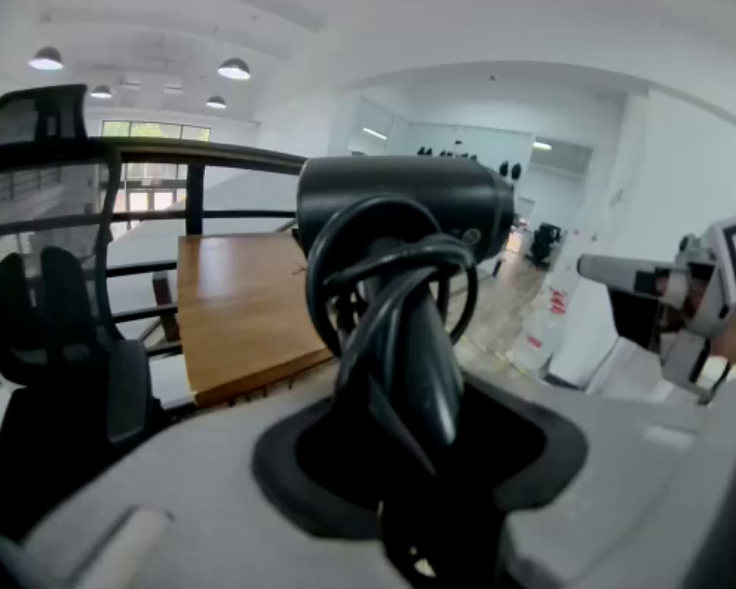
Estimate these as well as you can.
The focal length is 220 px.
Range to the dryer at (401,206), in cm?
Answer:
10.3
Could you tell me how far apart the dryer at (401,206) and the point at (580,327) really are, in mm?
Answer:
2092
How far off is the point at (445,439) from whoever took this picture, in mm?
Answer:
81
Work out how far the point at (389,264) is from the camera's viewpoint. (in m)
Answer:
0.098
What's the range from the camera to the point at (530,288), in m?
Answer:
3.466
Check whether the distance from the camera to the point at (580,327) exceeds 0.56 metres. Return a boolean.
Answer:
True
